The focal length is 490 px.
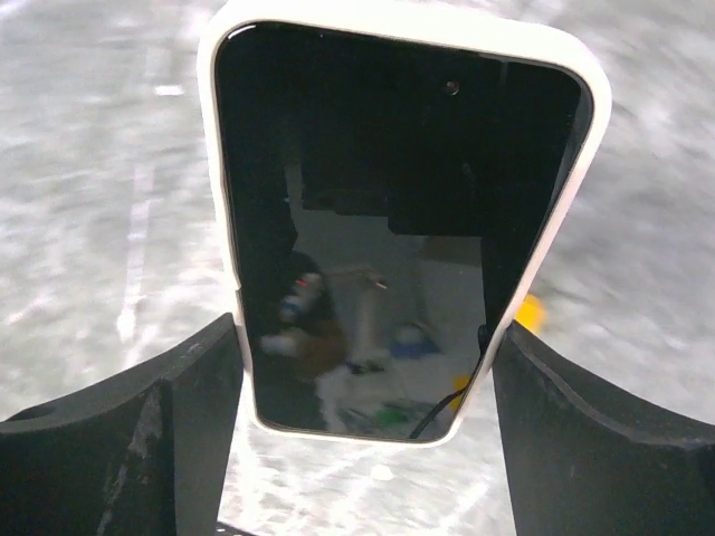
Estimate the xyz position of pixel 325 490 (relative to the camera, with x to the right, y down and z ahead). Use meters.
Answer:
(-0.019, 0.133, 0.291)

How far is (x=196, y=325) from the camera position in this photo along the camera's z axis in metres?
0.292

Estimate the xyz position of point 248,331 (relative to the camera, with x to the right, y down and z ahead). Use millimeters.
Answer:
(-29, 17, 133)

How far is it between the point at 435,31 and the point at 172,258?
9.59 inches

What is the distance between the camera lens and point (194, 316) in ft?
0.954

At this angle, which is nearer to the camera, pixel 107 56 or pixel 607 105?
pixel 607 105

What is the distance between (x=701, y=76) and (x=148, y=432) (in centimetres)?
24.9

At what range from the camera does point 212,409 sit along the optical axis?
4.52 inches

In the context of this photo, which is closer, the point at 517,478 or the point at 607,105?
the point at 607,105

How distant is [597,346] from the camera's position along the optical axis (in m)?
0.236

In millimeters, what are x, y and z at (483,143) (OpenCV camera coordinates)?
(24, -24, 90)

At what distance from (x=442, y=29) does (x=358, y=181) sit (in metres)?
0.034

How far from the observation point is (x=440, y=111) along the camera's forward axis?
0.285ft

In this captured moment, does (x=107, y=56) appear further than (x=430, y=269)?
Yes

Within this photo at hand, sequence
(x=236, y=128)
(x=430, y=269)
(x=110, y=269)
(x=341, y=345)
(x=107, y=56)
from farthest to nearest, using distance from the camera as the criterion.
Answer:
(x=110, y=269)
(x=107, y=56)
(x=341, y=345)
(x=430, y=269)
(x=236, y=128)

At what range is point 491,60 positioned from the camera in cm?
7.9

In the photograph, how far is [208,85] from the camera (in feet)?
0.288

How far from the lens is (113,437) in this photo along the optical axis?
0.076 meters

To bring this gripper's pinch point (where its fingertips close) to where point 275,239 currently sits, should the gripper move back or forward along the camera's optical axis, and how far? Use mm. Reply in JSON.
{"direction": "back", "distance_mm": 37}

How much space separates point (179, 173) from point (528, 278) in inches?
8.69

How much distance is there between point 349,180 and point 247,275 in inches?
1.46

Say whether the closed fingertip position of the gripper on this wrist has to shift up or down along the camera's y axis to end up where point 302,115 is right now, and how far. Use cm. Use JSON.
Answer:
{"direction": "up", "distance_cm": 4.6}

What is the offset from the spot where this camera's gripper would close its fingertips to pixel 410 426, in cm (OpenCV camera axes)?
(1.3, 3.4, 1.0)

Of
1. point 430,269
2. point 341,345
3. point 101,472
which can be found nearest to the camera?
point 101,472

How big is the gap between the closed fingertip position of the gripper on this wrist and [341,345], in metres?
0.016

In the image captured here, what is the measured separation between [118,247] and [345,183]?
0.238 meters

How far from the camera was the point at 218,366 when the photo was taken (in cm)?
11.9
